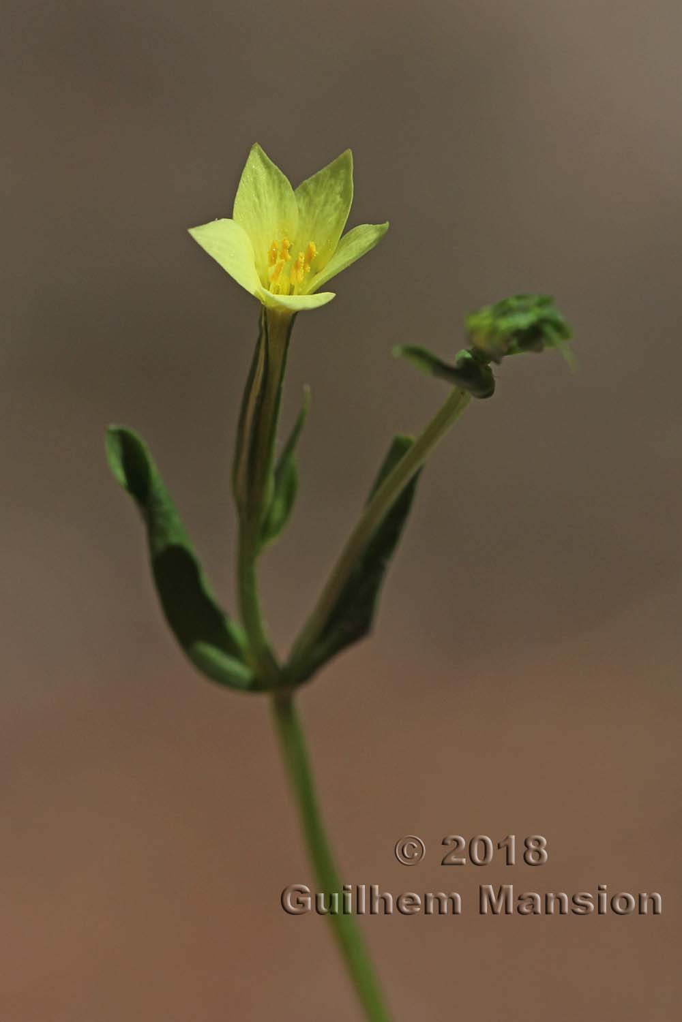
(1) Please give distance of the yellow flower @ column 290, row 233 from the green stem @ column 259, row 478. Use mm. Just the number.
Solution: 15
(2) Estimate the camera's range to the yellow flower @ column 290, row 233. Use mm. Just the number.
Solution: 89
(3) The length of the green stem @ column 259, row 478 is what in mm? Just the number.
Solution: 19
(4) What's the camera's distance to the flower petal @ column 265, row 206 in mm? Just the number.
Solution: 88
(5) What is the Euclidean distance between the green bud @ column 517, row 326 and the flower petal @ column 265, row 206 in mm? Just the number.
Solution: 21
